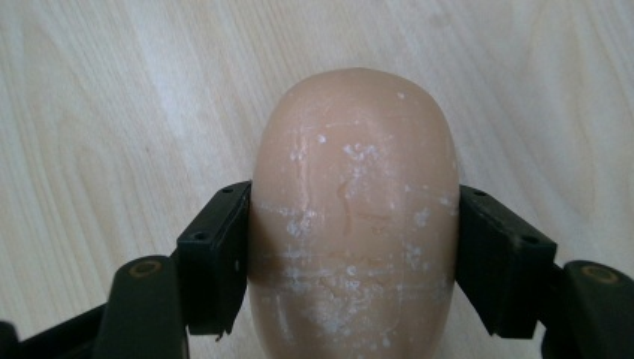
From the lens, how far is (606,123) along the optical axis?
117mm

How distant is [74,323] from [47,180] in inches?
3.55

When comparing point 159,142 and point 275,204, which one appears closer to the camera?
point 275,204

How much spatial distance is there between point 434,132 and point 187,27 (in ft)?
0.329

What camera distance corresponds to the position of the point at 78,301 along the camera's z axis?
0.407 feet

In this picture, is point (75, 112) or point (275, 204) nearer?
point (275, 204)

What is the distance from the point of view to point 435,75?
11.9 centimetres

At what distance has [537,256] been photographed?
0.209 feet

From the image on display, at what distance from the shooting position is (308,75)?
0.396 ft

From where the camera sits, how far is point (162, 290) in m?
0.059

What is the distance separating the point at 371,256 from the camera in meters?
0.071

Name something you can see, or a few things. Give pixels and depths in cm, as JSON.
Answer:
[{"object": "table", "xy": [96, 112], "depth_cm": 12.3}]

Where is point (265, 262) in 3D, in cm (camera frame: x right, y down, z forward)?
(-1.2, 2.0, 7.8)

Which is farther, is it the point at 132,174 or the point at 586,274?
the point at 132,174

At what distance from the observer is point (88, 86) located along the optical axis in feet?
0.404

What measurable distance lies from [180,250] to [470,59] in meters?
0.115

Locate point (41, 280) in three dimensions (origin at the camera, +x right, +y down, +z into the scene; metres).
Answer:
(-0.106, 0.039, 0.124)

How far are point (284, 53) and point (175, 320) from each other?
0.099 metres
